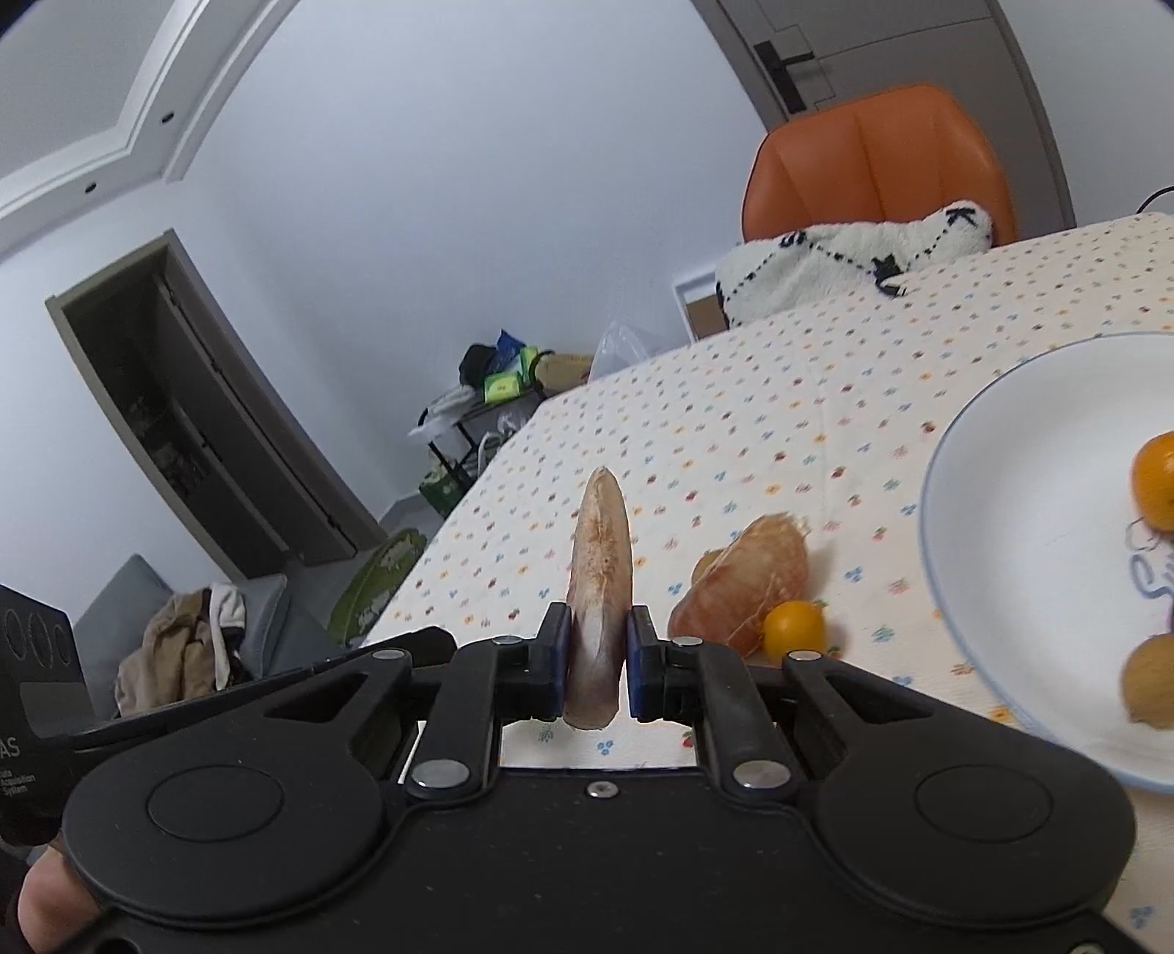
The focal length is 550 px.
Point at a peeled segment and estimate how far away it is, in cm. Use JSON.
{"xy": [601, 558], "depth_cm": 13.7}
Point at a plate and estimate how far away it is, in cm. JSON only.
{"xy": [1045, 571], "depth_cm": 14.6}
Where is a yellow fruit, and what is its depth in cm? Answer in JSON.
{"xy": [792, 627], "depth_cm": 17.9}
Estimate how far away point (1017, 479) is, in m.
0.171
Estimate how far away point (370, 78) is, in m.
1.424
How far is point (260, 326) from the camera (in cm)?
228.3
